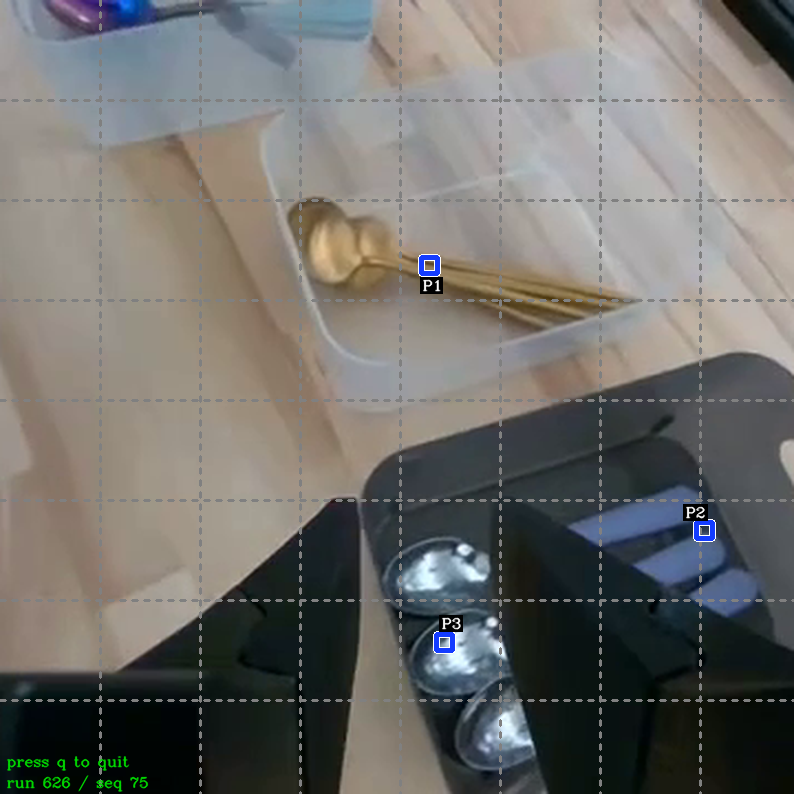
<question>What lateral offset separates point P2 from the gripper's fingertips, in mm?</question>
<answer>right 160 mm</answer>
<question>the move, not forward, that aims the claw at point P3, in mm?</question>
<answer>right 23 mm, down 156 mm</answer>
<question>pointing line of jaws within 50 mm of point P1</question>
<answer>yes</answer>
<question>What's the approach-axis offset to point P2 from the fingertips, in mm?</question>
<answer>220 mm</answer>
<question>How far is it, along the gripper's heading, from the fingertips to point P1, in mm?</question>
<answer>295 mm</answer>
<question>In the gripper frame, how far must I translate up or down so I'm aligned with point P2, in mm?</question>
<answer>down 133 mm</answer>
